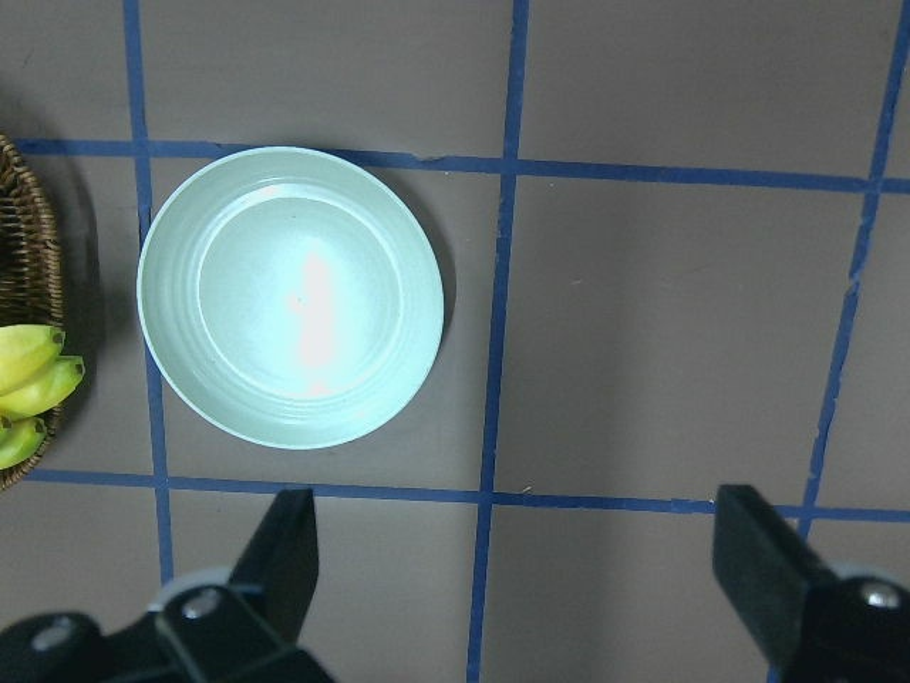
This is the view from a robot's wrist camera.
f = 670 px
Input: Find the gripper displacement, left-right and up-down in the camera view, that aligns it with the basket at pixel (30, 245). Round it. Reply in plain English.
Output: Needs 30cm left and 4cm up to point at the basket.
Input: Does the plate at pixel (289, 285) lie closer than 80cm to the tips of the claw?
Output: yes
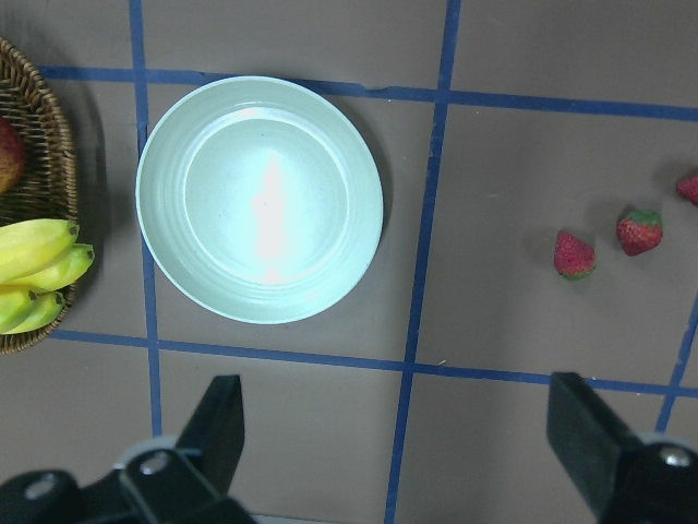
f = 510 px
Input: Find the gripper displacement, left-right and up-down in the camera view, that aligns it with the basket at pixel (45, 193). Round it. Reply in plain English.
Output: Needs 28cm left and 4cm up to point at the basket.
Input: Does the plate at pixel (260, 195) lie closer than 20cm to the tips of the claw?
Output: no
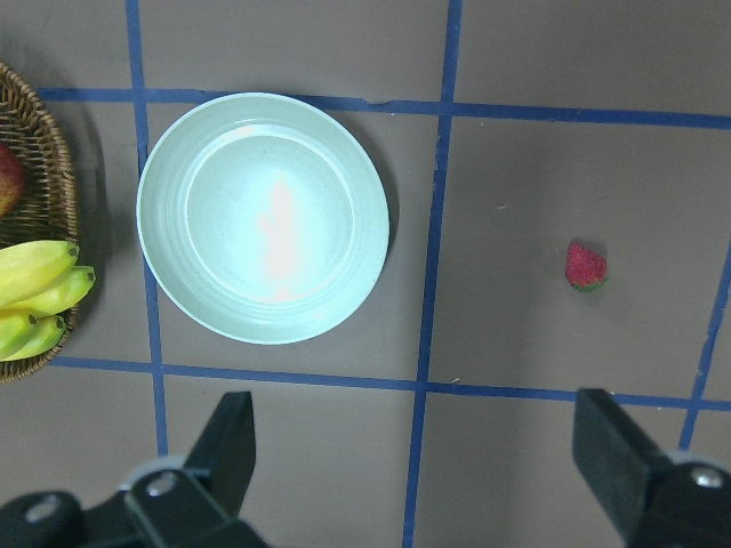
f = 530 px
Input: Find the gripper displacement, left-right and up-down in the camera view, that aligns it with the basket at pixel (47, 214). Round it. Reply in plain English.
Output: Needs 29cm left and 3cm up to point at the basket.
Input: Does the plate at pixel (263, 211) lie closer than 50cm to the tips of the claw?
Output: yes
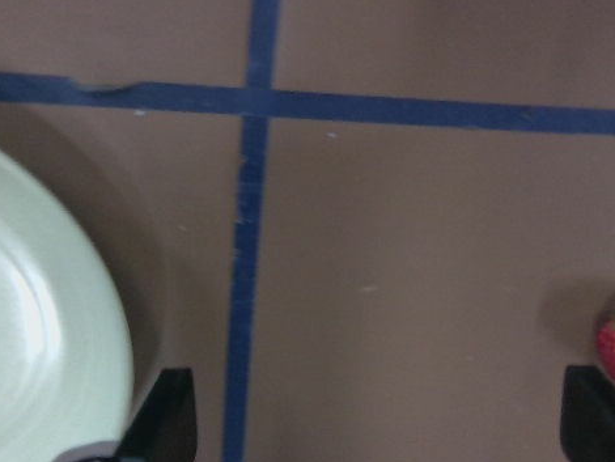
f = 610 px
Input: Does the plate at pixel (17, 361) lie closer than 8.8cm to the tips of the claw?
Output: no
